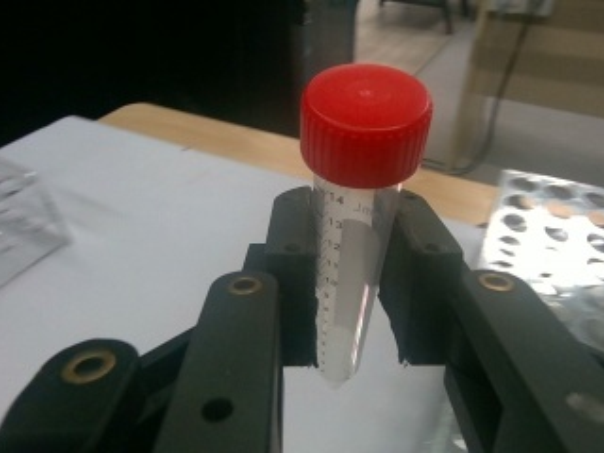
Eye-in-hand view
Give me the range from the camera to the point at column 370, row 216. Round it.
Answer:
8 centimeters
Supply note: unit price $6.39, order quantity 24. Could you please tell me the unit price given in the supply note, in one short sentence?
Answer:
The unit price is $6.39.
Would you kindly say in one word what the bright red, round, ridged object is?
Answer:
Cap
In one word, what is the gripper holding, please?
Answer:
Tube
Give me the range from the camera to the red-capped tube at pixel column 361, row 221. Round it.
Answer:
8 centimeters
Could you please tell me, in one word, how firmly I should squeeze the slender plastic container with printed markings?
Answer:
Gently
